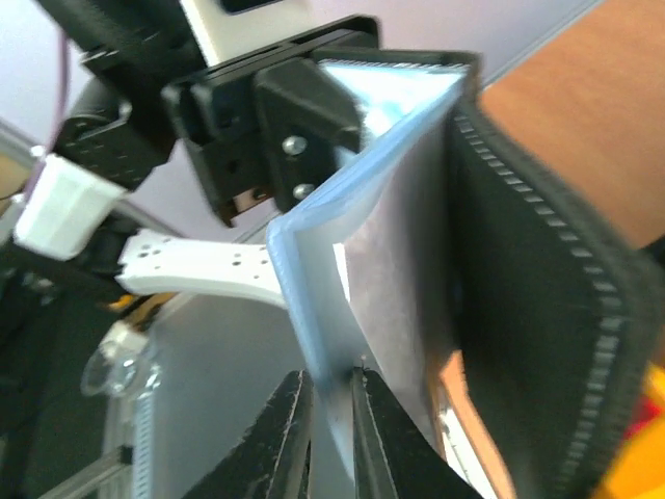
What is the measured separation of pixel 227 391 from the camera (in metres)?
0.614

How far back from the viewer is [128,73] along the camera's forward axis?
0.743 feet

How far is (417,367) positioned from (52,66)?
2.022 feet

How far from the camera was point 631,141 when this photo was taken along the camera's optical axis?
0.452 meters

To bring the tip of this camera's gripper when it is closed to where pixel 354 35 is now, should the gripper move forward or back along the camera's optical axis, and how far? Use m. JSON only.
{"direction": "forward", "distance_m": 0.064}

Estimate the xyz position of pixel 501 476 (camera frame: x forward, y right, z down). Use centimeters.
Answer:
(36.9, 15.7, 21.0)

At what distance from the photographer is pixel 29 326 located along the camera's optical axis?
3.461 meters

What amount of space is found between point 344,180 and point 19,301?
4.918m

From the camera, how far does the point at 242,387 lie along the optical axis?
23.66 inches

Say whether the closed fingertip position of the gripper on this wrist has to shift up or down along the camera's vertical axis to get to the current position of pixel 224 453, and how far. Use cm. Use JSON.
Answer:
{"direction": "down", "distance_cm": 25.1}

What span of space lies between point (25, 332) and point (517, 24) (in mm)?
4198

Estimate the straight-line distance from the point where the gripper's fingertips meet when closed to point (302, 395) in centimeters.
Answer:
1.6

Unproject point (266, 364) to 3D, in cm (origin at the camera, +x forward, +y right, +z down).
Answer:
(59.6, -9.2, 17.2)

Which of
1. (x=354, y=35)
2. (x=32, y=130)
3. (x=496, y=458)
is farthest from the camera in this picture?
(x=32, y=130)

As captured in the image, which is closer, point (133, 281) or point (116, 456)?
point (133, 281)

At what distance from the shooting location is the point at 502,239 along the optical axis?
8.2 cm

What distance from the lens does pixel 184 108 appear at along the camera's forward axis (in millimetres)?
147

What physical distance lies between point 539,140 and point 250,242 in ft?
1.643

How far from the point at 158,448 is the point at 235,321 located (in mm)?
227

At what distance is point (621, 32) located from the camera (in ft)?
1.738

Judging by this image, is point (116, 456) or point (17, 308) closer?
point (116, 456)

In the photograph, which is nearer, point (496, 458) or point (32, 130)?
point (496, 458)

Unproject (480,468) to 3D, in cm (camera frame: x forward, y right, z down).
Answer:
(38.2, 14.3, 20.9)

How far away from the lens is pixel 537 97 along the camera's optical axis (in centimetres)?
55.7

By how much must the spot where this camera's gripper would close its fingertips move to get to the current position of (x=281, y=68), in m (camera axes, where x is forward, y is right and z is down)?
(0.046, -0.017, -0.096)

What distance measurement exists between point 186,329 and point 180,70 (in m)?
0.625

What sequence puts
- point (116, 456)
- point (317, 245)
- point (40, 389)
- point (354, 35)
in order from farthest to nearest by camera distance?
point (40, 389) > point (116, 456) > point (354, 35) > point (317, 245)
